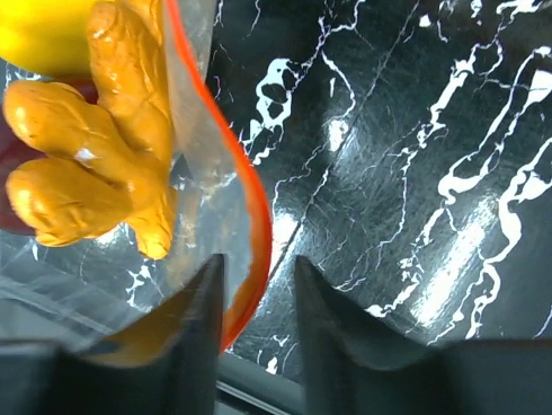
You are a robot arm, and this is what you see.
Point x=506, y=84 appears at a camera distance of 267 mm.
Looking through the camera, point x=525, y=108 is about 270 mm away.
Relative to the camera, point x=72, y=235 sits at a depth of 162 mm.
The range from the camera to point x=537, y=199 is 283 mm.
